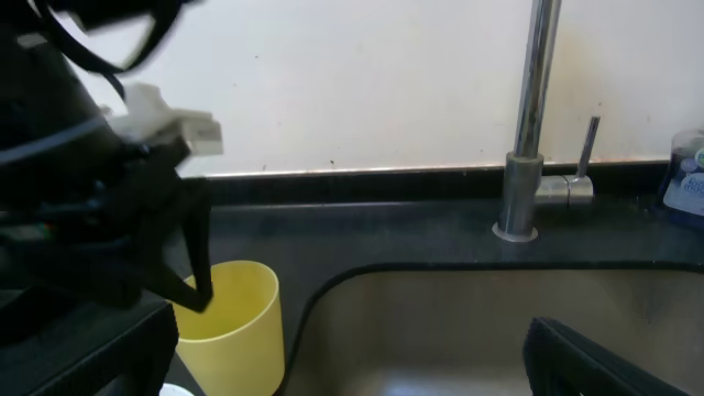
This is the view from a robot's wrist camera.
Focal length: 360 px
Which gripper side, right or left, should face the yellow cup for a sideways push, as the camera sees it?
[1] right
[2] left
2
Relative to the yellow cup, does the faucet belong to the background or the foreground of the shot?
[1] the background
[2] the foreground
1
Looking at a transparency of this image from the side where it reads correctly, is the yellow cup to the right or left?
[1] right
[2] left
2
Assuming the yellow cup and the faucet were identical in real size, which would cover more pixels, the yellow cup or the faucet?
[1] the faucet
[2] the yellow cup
2
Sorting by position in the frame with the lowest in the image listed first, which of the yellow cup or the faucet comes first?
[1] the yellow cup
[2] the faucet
1
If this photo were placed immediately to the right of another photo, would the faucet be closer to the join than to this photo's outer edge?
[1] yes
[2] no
2
